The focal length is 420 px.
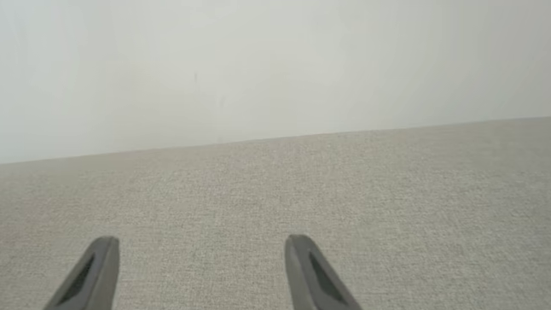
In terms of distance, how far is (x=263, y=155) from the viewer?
1.313ft

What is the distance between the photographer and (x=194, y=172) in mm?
377

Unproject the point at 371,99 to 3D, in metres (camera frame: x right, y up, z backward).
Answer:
(0.121, 0.068, -0.585)

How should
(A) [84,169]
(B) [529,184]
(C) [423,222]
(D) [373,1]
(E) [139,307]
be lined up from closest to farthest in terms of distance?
(E) [139,307] < (C) [423,222] < (B) [529,184] < (A) [84,169] < (D) [373,1]

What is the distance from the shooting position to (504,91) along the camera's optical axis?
0.58 m

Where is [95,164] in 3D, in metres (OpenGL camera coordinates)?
(-0.188, -0.007, -0.423)

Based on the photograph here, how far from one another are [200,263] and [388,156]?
19.6 centimetres

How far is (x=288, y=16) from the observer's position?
548 millimetres

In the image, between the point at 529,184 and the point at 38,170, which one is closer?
the point at 529,184

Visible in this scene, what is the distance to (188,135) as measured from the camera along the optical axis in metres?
0.61

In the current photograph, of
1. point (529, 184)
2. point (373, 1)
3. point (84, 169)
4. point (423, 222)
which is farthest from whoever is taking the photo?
point (373, 1)

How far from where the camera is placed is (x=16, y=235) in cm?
29.9

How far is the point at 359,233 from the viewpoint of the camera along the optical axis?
0.28 metres

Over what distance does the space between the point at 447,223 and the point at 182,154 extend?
25.4 centimetres

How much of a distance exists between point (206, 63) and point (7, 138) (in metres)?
0.34

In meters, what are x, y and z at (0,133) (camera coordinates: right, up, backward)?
(-0.424, 0.038, -0.612)

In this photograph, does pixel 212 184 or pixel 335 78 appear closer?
pixel 212 184

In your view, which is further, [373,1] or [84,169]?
[373,1]

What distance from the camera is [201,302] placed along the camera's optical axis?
8.89 inches

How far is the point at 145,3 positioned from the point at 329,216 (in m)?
0.39

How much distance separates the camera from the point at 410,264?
246 millimetres

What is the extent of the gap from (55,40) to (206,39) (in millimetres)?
204

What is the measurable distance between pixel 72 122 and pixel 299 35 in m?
0.34
